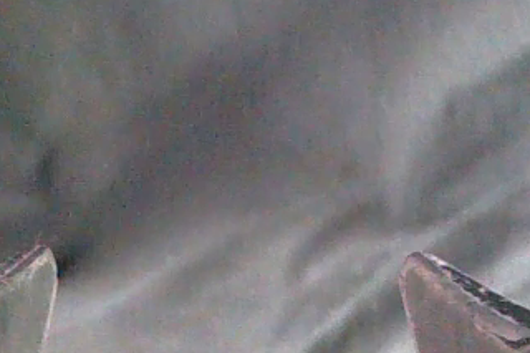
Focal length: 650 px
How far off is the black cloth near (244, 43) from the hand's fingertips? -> About 5 cm
